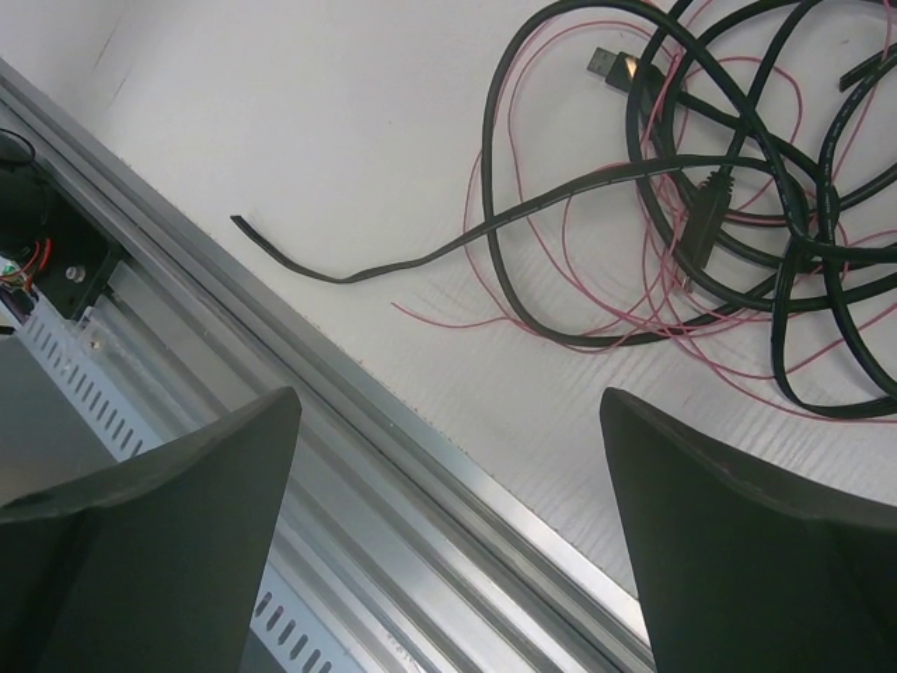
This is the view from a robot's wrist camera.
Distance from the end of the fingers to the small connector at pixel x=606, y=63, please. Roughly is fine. 22 cm.
